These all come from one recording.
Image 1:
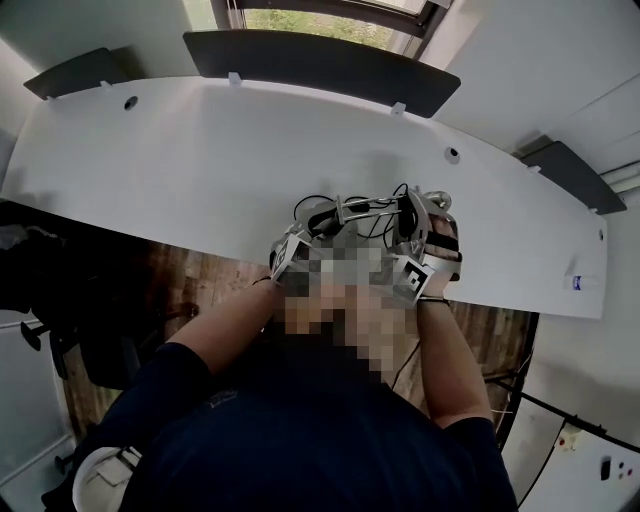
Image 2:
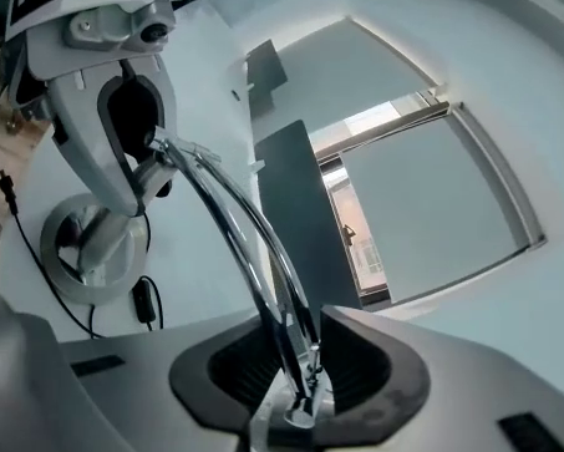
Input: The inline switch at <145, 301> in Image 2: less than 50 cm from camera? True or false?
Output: true
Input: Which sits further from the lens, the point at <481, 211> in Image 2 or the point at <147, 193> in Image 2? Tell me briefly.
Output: The point at <481, 211> in Image 2.
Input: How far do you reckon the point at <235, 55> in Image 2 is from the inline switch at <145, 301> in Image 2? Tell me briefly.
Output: It's about 150.3 cm.
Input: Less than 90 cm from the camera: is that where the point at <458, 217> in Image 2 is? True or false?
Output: true
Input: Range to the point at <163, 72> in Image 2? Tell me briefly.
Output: 12.0 cm, roughly.
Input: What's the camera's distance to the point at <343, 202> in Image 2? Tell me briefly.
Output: Roughly 114.2 cm.
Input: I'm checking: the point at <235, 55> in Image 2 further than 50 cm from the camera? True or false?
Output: true
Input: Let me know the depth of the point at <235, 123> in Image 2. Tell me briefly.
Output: Close to 75.1 cm.
